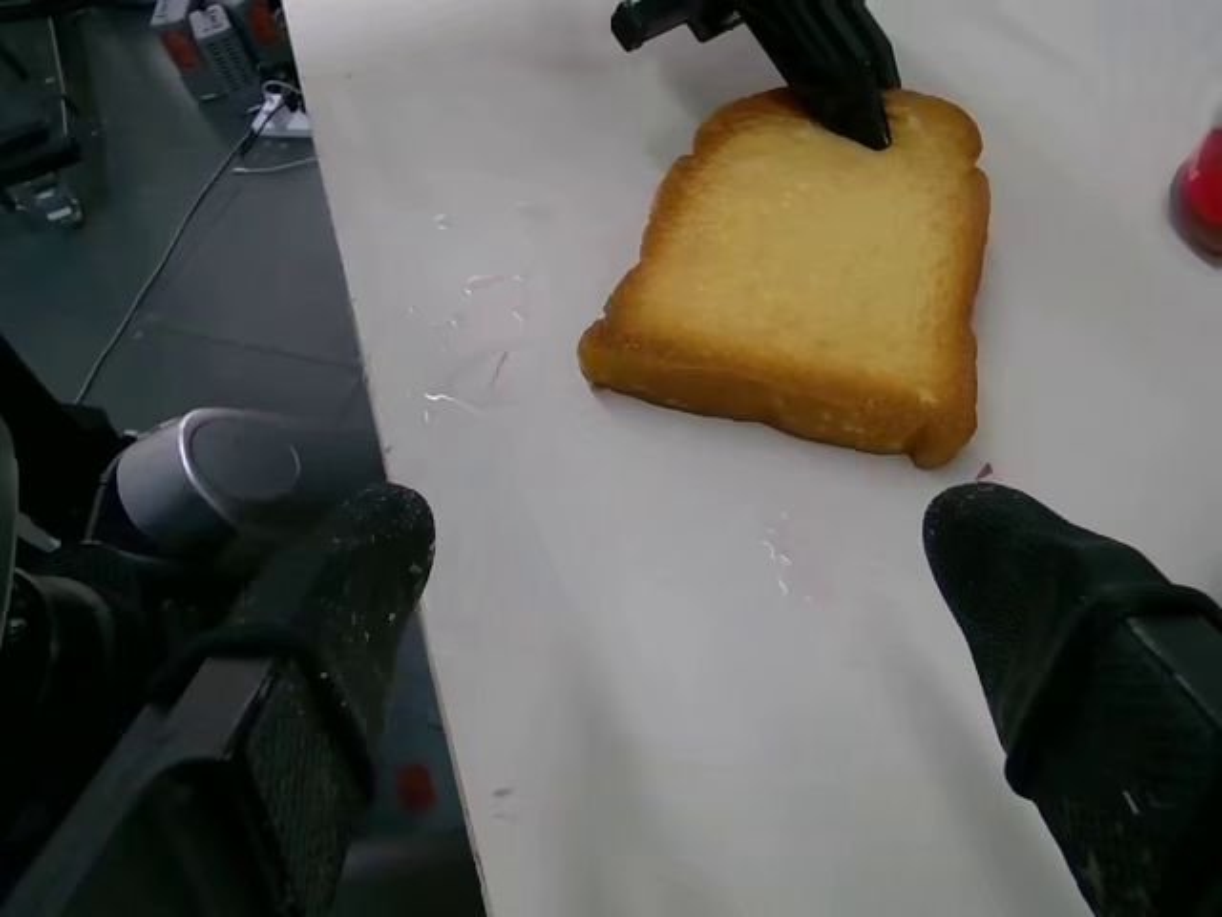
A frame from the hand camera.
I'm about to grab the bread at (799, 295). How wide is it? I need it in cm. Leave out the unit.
10.4
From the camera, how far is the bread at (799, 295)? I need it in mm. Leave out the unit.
228
